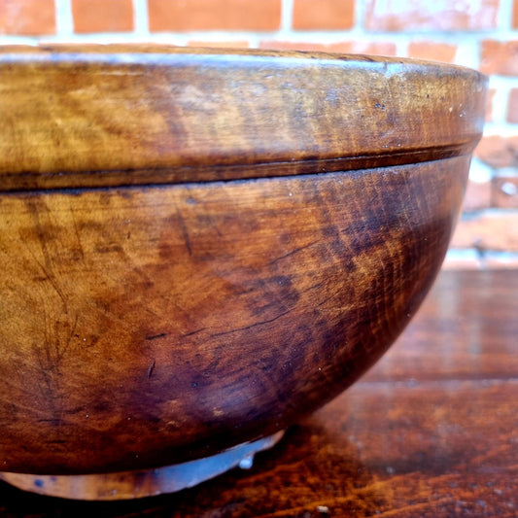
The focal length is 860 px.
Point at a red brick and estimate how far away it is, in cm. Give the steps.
Location: (333, 47)
Edges: (259, 45), (395, 49)
Span in pixels = √((395 − 259)² + (49 − 45)²) = 136 px
Physical span ≈ 21.0 cm
Depth = focal length × physical span ÷ span in pixels = 860 × 21.0 ÷ 136 = 132.8 cm
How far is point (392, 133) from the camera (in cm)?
70.5
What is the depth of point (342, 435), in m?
0.85
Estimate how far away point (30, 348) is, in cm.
68.7
